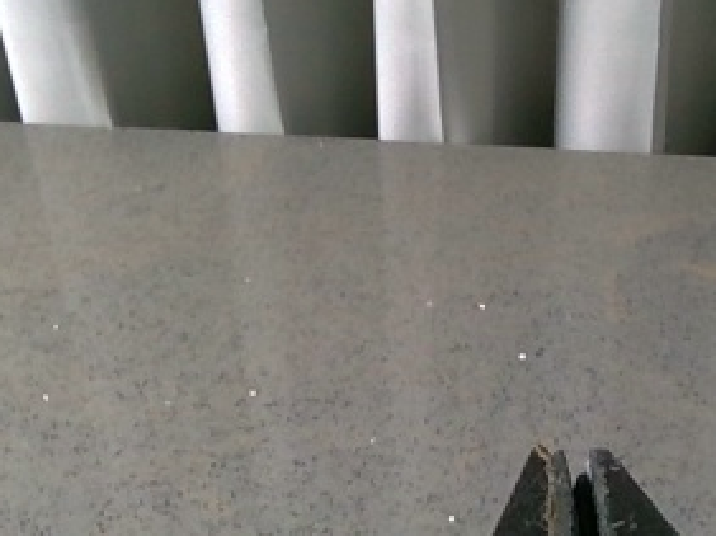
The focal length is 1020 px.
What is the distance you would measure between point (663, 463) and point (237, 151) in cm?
41.0

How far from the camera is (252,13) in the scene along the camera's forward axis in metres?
0.700

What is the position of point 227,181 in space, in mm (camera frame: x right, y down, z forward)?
(-87, -59, 703)

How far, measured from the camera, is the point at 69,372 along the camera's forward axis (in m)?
0.525

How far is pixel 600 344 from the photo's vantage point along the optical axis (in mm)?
524

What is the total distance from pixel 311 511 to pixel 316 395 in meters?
0.079

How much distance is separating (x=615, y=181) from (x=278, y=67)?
0.249 meters

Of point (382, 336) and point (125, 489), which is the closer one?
point (125, 489)

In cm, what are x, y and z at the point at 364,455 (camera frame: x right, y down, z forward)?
(0.4, 8.5, 46.0)

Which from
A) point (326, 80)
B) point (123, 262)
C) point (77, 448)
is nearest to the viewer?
point (77, 448)

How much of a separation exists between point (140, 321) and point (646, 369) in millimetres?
269

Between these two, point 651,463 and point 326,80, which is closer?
point 651,463

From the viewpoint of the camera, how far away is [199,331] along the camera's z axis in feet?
1.804

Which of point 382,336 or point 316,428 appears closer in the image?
point 316,428

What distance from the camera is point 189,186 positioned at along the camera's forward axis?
0.698 meters

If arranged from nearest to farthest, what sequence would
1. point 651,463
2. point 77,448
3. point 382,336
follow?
point 651,463 → point 77,448 → point 382,336

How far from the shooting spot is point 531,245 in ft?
2.011

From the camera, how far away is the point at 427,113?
0.717 metres

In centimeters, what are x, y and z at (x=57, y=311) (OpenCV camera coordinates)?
(-16.2, 2.4, 57.4)

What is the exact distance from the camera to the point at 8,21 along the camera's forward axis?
29.37 inches

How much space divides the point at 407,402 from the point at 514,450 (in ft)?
0.199

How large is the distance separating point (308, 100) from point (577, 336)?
0.308 metres

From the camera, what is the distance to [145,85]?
2.544ft
